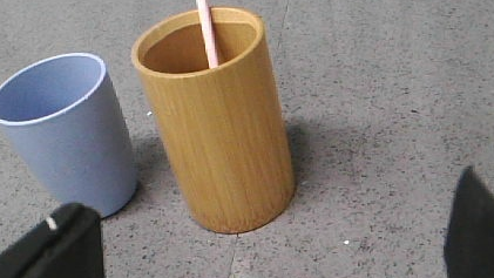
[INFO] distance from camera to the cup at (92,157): 15.1 inches
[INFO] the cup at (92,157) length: 4.7 inches
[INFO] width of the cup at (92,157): 2.8 inches
